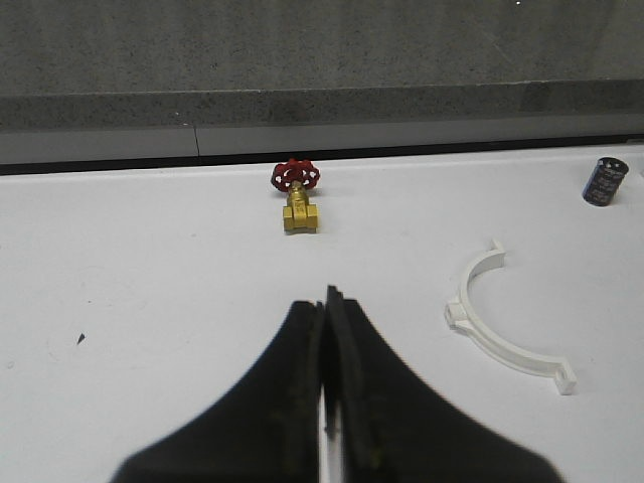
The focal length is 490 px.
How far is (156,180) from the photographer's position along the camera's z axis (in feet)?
1.814

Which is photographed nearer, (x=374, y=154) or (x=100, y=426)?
(x=100, y=426)

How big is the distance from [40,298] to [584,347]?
45.6 centimetres

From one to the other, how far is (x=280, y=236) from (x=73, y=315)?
193 millimetres

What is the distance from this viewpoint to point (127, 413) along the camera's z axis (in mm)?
354

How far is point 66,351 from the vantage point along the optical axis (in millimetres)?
389

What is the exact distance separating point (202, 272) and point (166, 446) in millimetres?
405

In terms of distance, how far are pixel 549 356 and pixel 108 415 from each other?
329mm

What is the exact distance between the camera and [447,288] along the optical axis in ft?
1.472

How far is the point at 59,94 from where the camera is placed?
49.4 centimetres

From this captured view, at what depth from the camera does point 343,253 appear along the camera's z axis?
0.478 metres

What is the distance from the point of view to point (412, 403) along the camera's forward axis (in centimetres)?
7.2

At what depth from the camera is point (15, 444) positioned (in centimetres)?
33.5

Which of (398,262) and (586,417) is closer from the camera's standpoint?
(586,417)

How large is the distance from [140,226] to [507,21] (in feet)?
1.748

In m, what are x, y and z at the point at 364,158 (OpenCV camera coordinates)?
(0.051, -0.074, 0.599)

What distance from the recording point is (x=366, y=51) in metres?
0.589

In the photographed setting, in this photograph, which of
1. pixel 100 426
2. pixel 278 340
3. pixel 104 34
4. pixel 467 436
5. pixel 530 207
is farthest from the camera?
pixel 104 34

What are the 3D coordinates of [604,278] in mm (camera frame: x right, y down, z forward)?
(260, 55, 460)

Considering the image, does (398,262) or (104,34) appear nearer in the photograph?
(398,262)

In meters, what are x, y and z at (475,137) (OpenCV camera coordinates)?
(0.188, -0.101, 0.610)

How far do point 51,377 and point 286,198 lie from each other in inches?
10.65

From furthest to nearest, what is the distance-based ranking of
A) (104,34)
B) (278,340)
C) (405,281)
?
(104,34) > (405,281) > (278,340)
